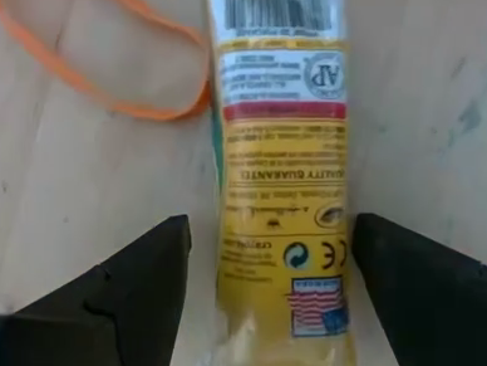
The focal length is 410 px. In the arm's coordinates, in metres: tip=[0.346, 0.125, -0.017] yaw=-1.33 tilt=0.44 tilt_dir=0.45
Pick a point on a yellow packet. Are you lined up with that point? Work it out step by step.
Yellow packet: pixel (280, 177)
Where the gripper would land: (275, 227)
Gap right in the picture ≈ 0.001 m
Gap up in the picture ≈ 0.012 m
Picture right, in the arm's axes = (cos(yaw), sin(yaw)) = (cos(-1.33), sin(-1.33)) = (0.238, -0.971)
Picture up, in the arm's axes = (-sin(yaw), cos(yaw)) = (0.971, 0.238)
Move = gap right × picture right + gap up × picture up = 0.001 × (0.238, -0.971) + 0.012 × (0.971, 0.238) = (0.012, 0.002) m
Target = tip + move = (0.346, 0.125) + (0.012, 0.002) = (0.358, 0.127) m
Distance to move = √(0.012² + 0.002²) = 0.012 m
Lined up (within 0.02 m)? 0.012 < 0.02, so yes
